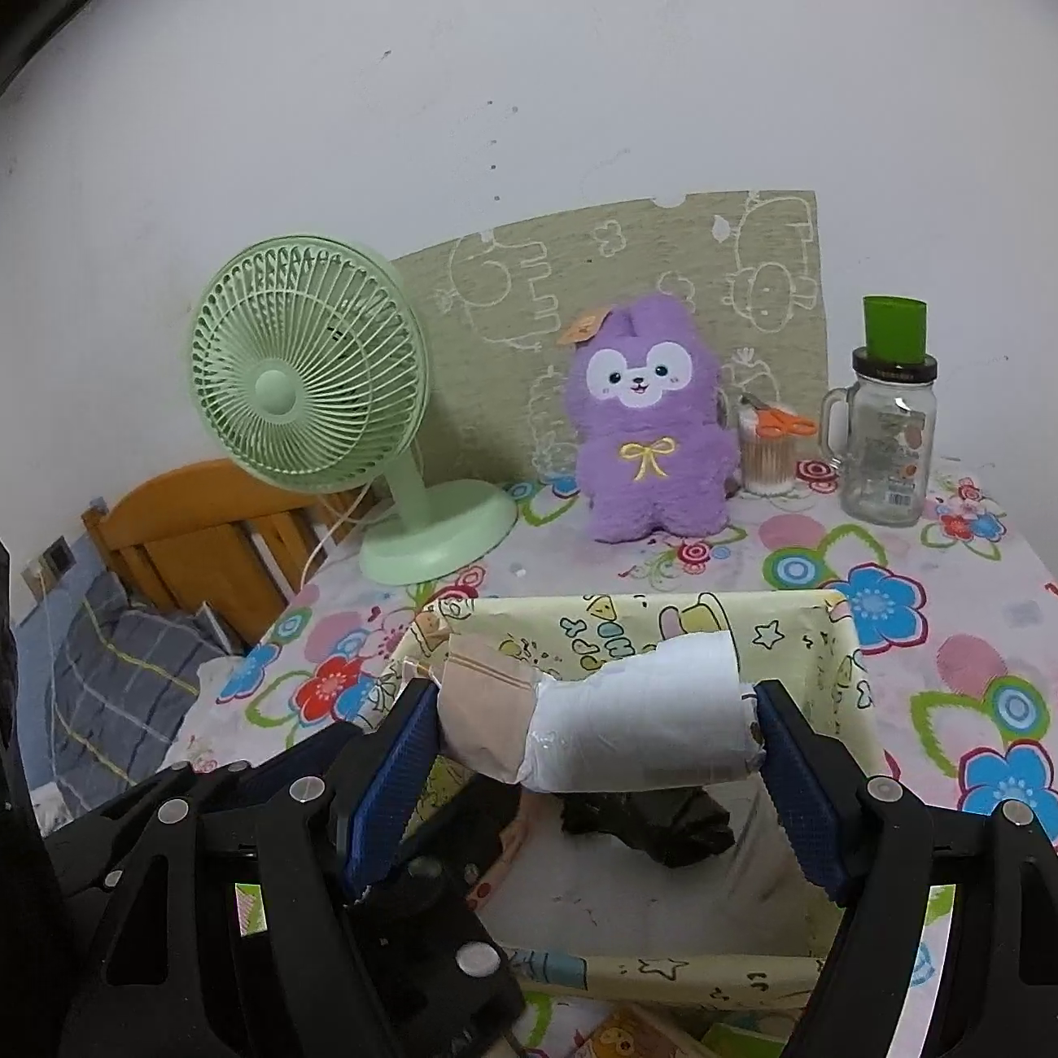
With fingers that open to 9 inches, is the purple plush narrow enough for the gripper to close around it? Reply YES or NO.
YES.
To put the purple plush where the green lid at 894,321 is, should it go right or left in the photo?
Right.
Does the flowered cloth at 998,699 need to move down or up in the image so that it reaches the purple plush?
Up.
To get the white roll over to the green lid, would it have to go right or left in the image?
Right.
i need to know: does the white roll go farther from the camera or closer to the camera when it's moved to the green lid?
Farther.
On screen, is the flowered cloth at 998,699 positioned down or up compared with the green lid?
Down.
